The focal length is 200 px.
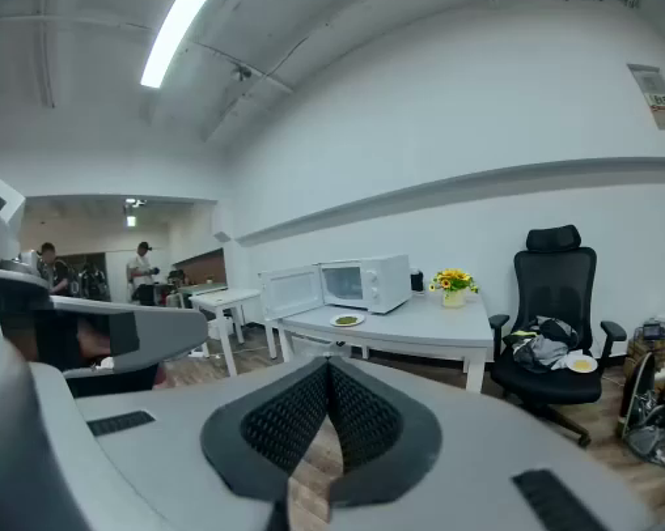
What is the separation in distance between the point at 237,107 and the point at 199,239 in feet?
9.870

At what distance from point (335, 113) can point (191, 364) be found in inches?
124.13

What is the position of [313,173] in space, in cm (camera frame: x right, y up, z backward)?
(-19.0, 92.8, -186.4)

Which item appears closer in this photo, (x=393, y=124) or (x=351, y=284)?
(x=351, y=284)

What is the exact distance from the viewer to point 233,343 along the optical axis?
2551mm

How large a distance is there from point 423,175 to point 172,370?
3.116 metres

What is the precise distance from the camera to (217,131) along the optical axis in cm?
240.4

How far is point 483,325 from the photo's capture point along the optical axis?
1.900 ft

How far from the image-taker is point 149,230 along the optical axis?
180.04 inches

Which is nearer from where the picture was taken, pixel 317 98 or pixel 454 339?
pixel 454 339

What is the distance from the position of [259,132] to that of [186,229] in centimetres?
365.0

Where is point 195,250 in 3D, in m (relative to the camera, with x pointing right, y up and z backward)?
(-3.250, 0.335, -4.140)

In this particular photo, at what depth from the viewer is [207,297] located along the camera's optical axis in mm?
1927

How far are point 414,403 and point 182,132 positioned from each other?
378.1 centimetres

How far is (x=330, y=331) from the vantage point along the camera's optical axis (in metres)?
0.829

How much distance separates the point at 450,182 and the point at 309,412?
1.617 meters

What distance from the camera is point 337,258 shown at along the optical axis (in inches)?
78.88

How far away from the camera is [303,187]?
1968mm

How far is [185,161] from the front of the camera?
231.3cm

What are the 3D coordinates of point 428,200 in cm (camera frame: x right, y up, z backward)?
(74.9, 49.9, -140.6)

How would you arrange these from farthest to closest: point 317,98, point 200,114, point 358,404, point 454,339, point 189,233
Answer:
point 189,233 > point 200,114 > point 317,98 > point 454,339 > point 358,404

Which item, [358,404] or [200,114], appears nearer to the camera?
[358,404]

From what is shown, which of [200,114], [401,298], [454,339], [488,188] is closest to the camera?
[454,339]
